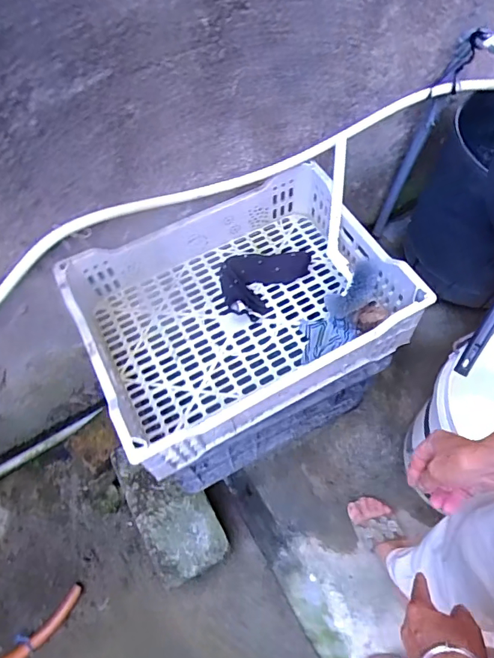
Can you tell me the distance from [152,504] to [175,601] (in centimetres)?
27.4

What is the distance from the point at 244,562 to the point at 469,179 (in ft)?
3.355

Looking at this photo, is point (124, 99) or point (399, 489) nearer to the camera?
point (124, 99)

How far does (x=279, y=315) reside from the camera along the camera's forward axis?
874 mm

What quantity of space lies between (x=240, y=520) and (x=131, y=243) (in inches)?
28.89

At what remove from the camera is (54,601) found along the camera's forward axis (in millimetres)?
1104

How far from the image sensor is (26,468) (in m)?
1.235

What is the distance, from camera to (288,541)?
1.004 m

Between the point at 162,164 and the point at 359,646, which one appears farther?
the point at 359,646

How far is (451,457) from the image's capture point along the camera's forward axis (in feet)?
1.558

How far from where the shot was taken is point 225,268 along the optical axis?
86.8cm

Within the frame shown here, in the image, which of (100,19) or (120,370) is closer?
(100,19)

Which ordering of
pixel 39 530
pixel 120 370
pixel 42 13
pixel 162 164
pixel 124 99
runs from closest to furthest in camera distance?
pixel 42 13 < pixel 124 99 < pixel 162 164 < pixel 120 370 < pixel 39 530

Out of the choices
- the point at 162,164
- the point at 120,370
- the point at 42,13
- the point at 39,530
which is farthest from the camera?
the point at 39,530

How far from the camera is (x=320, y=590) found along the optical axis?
950 millimetres

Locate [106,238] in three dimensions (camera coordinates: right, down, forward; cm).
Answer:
(-25.7, -16.5, 82.8)

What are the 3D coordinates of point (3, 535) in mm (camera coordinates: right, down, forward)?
(-634, 538, 1180)

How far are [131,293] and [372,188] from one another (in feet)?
2.227

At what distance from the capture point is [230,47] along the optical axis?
2.154ft

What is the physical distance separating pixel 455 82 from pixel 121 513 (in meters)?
1.244

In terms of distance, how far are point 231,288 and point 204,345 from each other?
119 mm

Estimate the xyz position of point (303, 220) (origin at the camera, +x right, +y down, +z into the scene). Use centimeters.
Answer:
(12.2, -23.6, 98.5)

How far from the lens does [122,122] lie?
66.1 cm
